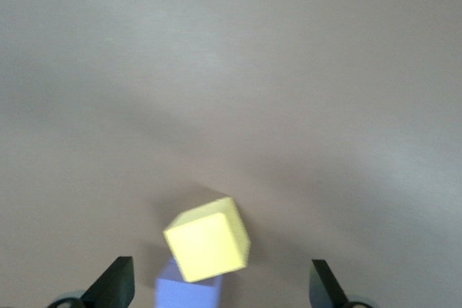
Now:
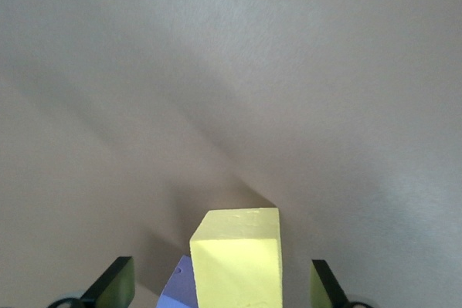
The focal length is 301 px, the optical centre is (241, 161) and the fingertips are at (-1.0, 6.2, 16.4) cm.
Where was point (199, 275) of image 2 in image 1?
[179, 255]
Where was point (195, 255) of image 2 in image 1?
[172, 241]
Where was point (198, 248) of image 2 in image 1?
[172, 234]
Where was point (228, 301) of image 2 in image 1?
[206, 269]
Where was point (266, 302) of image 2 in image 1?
[232, 262]
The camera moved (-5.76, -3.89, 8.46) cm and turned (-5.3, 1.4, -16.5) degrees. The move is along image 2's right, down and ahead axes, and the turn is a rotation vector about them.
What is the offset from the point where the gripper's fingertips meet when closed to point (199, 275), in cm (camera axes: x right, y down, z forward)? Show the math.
In image 1: (179, 255)
Lens distortion: small
Without the rotation = (179, 255) rotated by (5.3, -1.4, 16.5) degrees = (153, 204)
Disparity in y = 204 - 275 = -71 px
Pixels from centre = 204 - 161 = 43 px
Depth = (focal length · move down - pixels from centre · move ahead) / disparity = (301 · (-3.89) - 43 · 8.46) / (-71) = (-1170.89 - 363.78) / (-71) = -1534.67 / (-71) = 21.6 cm
Right of the camera = (x - centre x) · depth / focal length = (199 - 241) · 21.6 / 301 = -3.0 cm
Down from the camera = (y - centre y) · depth / focal length = (275 - 161) · 21.6 / 301 = 8.2 cm
Offset = (right, down, depth) - fingertips = (-3.0, 8.2, 21.6) - (-1.0, 6.2, 16.4) = (-2.0, 2.0, 5.2) cm
Between the fingers? no
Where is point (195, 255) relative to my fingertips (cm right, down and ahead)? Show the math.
In image 1: (172, 241)
Lens distortion: small
Without the rotation = (172, 241) rotated by (5.3, -1.4, 16.5) degrees = (150, 189)
Disparity in y = 189 - 255 = -66 px
Pixels from centre = 189 - 161 = 28 px
Depth = (focal length · move down - pixels from centre · move ahead) / disparity = (301 · (-3.89) - 28 · 8.46) / (-66) = (-1170.89 - 236.88) / (-66) = -1407.77 / (-66) = 21.3 cm
Right of the camera = (x - centre x) · depth / focal length = (195 - 241) · 21.3 / 301 = -3.3 cm
Down from the camera = (y - centre y) · depth / focal length = (255 - 161) · 21.3 / 301 = 6.7 cm
Offset = (right, down, depth) - fingertips = (-3.3, 6.7, 21.3) - (-1.0, 6.2, 16.4) = (-2.3, 0.5, 4.9) cm
Between the fingers? no
